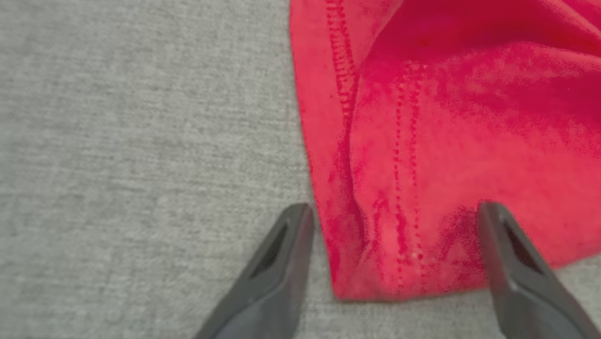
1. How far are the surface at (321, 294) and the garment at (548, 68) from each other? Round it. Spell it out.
nine centimetres
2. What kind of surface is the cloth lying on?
It is lying on a flat grey surface that looks like woven fabric.
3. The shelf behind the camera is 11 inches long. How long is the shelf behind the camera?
11 inches
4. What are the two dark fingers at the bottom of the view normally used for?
They are used to grip and pick things up.
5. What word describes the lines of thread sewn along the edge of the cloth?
Stitching
